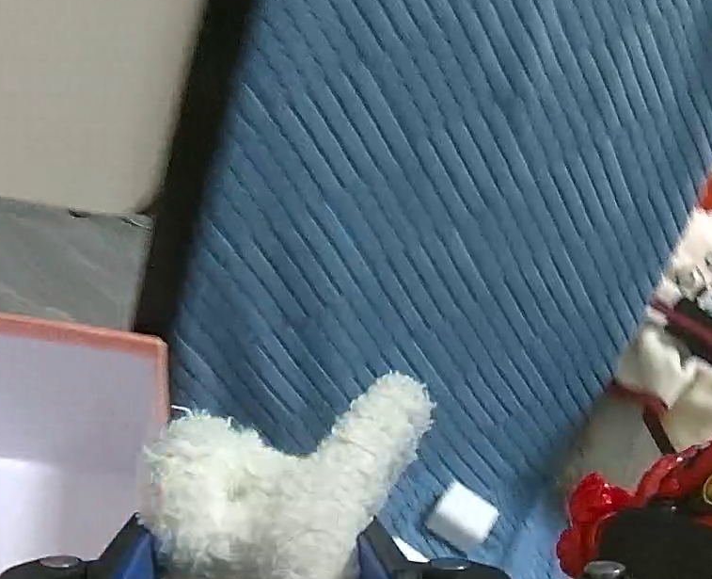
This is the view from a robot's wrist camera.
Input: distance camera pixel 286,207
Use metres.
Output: 0.418 metres
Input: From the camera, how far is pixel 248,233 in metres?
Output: 0.417 metres
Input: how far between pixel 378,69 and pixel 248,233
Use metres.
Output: 0.124 metres
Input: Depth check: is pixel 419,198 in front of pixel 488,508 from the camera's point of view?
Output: yep
